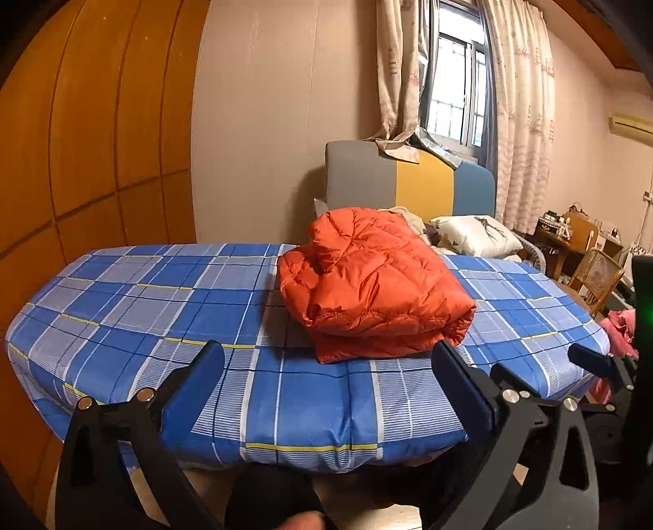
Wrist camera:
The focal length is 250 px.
Report the depth value at the white pillow at pixel (478,235). (in cm) Leave out the unit.
102.9

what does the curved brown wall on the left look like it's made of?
wood panels

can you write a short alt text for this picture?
a wide-angle view of a bedroom with a puffy red-orange bundle on a blue checked bed, and black gripper arms in the foreground.

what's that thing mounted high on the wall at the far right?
an air conditioner

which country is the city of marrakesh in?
marrakesh is in morocco.

